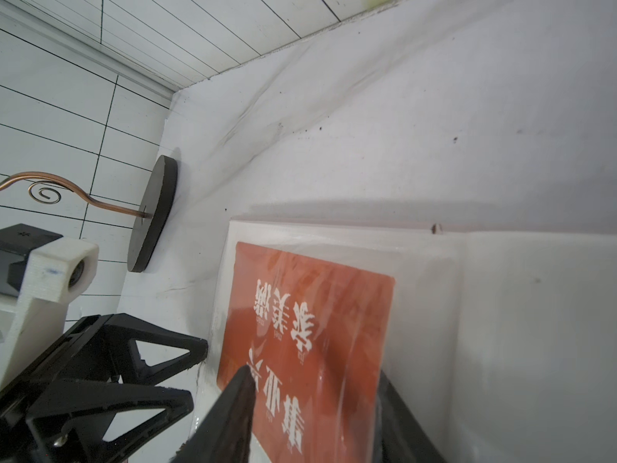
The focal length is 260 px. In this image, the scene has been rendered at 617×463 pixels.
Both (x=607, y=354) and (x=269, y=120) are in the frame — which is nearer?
(x=607, y=354)

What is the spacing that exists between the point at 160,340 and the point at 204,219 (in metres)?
0.130

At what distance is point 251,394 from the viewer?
0.089m

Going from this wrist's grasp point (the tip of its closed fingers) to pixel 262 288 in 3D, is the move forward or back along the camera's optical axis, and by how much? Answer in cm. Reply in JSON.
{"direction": "forward", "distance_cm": 7.2}

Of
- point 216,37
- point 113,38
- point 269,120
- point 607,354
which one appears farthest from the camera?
point 113,38

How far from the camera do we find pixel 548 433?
67mm

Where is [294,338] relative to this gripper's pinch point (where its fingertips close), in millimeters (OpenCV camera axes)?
(-7, 2, 40)

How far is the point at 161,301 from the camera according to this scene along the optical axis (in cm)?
35.5

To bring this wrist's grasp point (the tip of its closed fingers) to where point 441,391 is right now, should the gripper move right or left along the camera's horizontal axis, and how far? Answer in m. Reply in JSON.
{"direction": "right", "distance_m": 0.045}

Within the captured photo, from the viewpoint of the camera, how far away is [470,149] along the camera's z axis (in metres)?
0.103

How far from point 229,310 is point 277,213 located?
0.080 m

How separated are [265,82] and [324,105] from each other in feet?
0.329

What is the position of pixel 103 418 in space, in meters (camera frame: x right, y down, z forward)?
(-0.135, 0.115, 0.169)

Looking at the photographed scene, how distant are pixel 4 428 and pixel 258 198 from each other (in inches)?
7.46

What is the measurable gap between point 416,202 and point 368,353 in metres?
0.063

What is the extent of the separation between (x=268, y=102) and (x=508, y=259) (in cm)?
21.6

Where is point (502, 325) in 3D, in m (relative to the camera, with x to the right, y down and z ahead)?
(0.058, 0.026, 0.079)

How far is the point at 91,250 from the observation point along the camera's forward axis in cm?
17.0

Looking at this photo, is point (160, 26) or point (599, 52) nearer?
point (599, 52)

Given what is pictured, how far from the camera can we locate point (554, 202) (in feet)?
0.269

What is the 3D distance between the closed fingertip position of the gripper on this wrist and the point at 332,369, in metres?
0.022

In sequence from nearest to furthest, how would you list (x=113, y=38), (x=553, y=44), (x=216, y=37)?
1. (x=553, y=44)
2. (x=216, y=37)
3. (x=113, y=38)

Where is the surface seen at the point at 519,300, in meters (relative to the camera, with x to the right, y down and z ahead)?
(0.061, 0.019, 0.076)

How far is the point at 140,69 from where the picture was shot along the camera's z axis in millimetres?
520

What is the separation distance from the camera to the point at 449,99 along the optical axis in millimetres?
113

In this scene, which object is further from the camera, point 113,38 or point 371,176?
point 113,38

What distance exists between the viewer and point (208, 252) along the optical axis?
0.271 m
